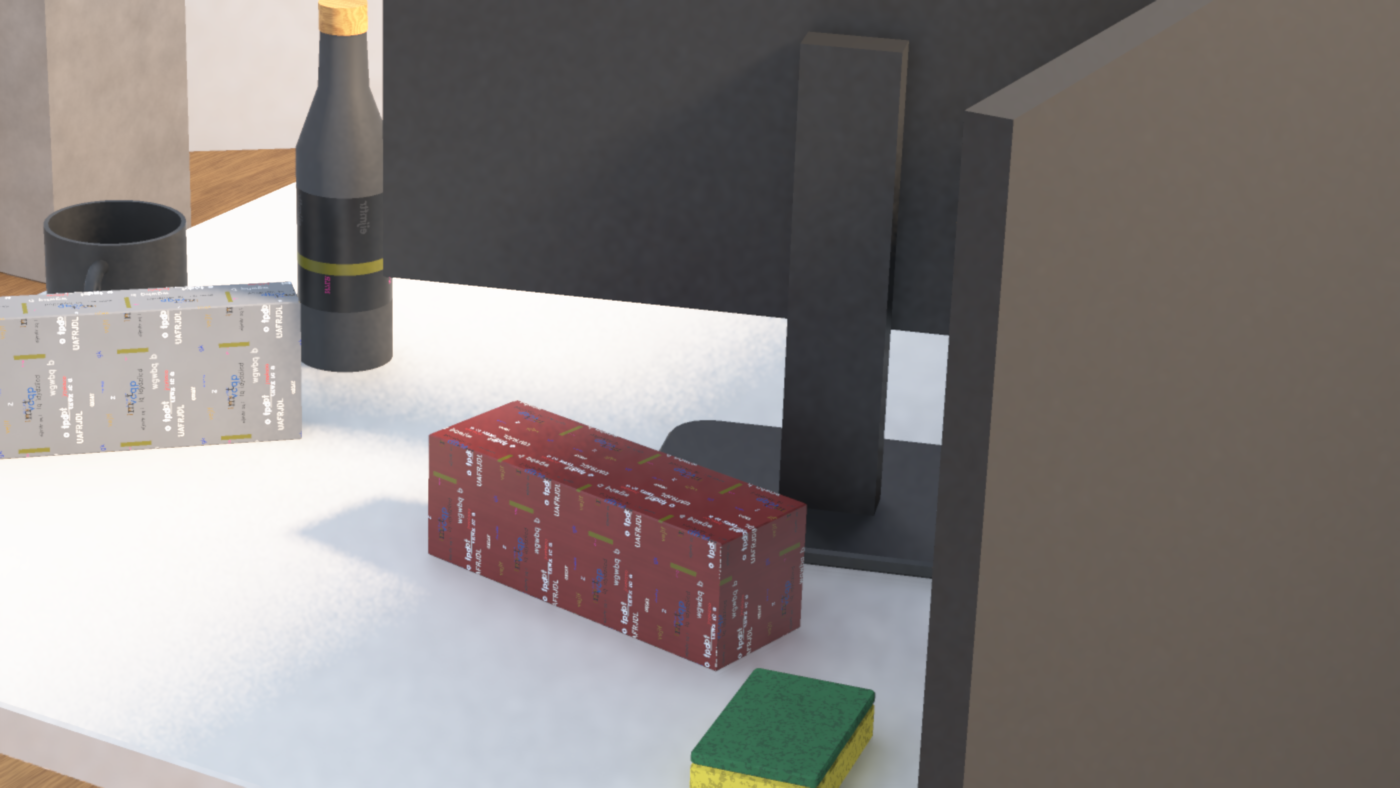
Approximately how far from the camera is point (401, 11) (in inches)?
68.44

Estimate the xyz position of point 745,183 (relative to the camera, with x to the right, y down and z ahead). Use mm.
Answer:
(25, -117, 1735)

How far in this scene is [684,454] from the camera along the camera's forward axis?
1.835 metres

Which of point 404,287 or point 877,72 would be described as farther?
point 404,287

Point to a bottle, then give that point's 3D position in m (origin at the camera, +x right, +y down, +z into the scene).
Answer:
(342, 205), at (-0.220, -0.116, 1.922)

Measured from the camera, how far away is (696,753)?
4.805 ft

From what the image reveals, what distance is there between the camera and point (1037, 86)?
3.939ft

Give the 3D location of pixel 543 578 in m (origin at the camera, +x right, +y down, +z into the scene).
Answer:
(-0.083, 0.098, 1.663)

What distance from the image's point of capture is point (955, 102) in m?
1.694

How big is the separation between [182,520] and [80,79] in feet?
8.513

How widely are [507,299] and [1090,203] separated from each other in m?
0.892

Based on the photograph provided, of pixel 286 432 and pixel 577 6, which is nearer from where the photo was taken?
pixel 577 6

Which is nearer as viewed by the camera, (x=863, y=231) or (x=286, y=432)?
(x=863, y=231)

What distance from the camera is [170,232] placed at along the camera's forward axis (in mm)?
2017

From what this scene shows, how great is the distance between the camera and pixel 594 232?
1763 mm

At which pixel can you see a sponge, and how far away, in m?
(785, 734), 1.485 m

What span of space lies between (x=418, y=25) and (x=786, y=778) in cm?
51.8

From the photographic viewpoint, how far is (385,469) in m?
1.825

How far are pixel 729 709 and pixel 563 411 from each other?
1.459 ft
